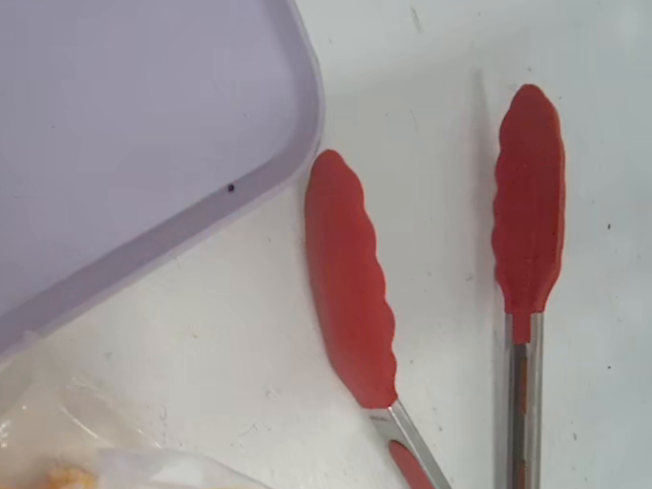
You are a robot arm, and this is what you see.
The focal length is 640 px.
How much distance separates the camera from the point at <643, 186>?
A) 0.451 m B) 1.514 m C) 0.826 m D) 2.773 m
A
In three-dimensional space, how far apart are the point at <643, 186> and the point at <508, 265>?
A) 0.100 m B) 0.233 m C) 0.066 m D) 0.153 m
D
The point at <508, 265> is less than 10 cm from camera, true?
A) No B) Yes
A
